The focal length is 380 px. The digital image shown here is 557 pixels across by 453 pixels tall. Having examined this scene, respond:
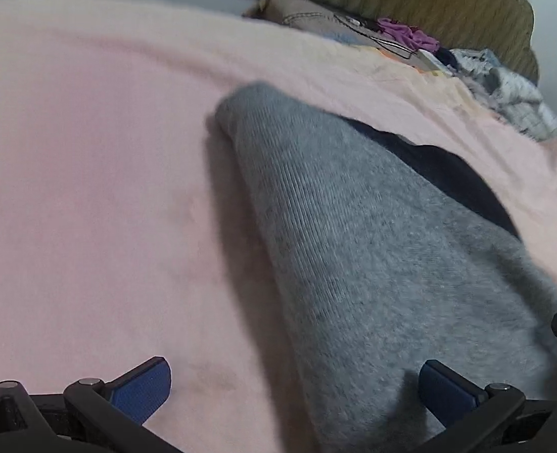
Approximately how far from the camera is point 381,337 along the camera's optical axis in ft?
0.49

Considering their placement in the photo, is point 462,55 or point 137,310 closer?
point 137,310

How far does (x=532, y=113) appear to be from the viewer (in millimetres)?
1153

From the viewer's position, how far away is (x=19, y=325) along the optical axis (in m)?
0.14

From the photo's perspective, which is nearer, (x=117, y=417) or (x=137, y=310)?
(x=117, y=417)

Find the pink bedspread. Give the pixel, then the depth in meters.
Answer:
(48, 187), 0.194 meters

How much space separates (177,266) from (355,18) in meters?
1.48

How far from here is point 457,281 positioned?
193 millimetres

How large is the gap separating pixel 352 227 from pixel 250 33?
1.526ft

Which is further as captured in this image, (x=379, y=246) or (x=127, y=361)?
(x=379, y=246)

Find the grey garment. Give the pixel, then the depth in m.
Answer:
(366, 258), 0.176 m

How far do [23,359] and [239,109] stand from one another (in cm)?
19.7

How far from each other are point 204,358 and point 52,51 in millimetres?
349

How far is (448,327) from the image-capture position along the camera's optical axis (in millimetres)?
166

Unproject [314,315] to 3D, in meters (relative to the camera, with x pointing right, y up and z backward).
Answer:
(0.015, -0.037, -0.155)

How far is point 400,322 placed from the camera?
0.16m

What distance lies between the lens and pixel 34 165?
19.9 cm

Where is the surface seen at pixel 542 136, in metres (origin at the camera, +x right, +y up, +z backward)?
(1.020, 0.392, -1.189)

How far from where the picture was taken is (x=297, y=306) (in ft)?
0.53
